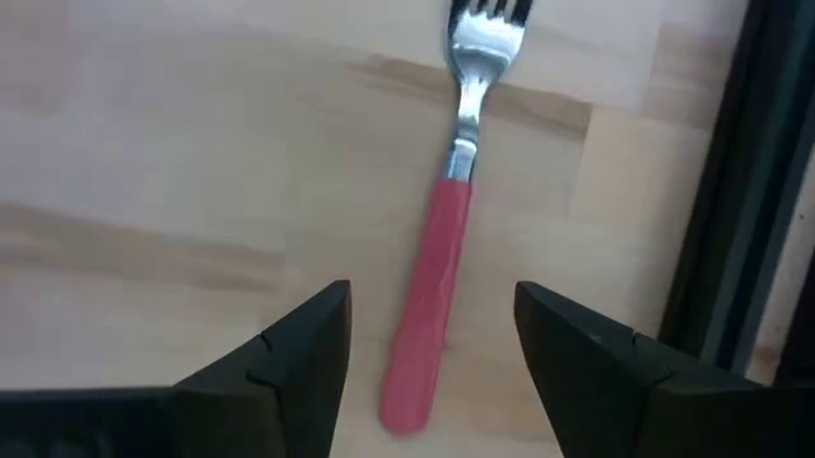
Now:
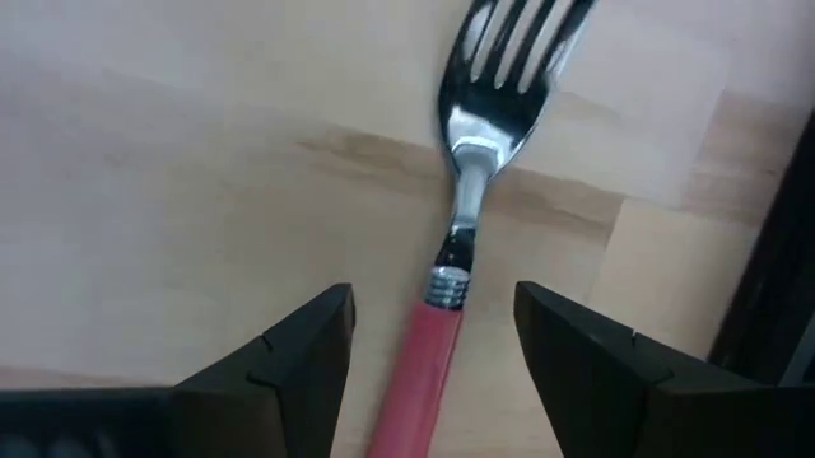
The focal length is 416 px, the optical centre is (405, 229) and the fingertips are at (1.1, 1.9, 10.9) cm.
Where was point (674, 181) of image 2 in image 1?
[633, 92]
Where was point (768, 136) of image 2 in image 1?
[703, 58]
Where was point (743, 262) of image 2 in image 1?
[701, 161]
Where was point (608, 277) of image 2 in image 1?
[586, 174]
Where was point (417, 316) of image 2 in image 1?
[437, 190]
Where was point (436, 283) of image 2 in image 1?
[450, 161]
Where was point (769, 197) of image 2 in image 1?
[715, 106]
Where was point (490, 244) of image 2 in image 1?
[490, 140]
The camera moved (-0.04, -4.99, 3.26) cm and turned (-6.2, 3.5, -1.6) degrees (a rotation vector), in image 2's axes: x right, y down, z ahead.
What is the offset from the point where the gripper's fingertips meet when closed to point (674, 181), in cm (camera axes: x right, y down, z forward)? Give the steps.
Same point in image 1: (633, 92)
Lens distortion: small
With the camera's turn undone = (633, 92) rotated by (6.2, -3.5, 1.6) degrees = (614, 52)
Parallax in y = 52 - 181 = -129 px
Pixels from centre = 52 - 229 = -177 px
Depth = (focal length * move down - pixels from centre * move ahead) / parallax = (416 * (-4.99) - (-177) * 3.26) / (-129) = (-2075.84 - (-577.02)) / (-129) = -1498.82 / (-129) = 11.6 cm
Right of the camera = (x - centre x) * depth / focal length = (674 - 405) * 11.6 / 416 = 7.5 cm
Down from the camera = (y - centre y) * depth / focal length = (181 - 229) * 11.6 / 416 = -1.3 cm
From the fingertips = (right, down, depth) - fingertips = (7.5, -1.3, 11.6) - (1.1, 1.9, 10.9) = (6.4, -3.2, 0.7) cm
Would closing now pinch that exact spot? no
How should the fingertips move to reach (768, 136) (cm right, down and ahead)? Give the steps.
Same point in image 1: (703, 58)
Lens distortion: small
With the camera's turn undone = (703, 58) rotated by (6.2, -3.5, 1.6) degrees = (685, 20)
Parallax in y = 20 - 136 = -116 px
Pixels from centre = 20 - 229 = -209 px
Depth = (focal length * move down - pixels from centre * move ahead) / parallax = (416 * (-4.99) - (-209) * 3.26) / (-116) = (-2075.84 - (-681.34)) / (-116) = -1394.5 / (-116) = 12.0 cm
Right of the camera = (x - centre x) * depth / focal length = (768 - 405) * 12.0 / 416 = 10.5 cm
Down from the camera = (y - centre y) * depth / focal length = (136 - 229) * 12.0 / 416 = -2.7 cm
From the fingertips = (right, down, depth) - fingertips = (10.5, -2.7, 12.0) - (1.1, 1.9, 10.9) = (9.4, -4.6, 1.1) cm
Would closing now pinch that exact spot? no
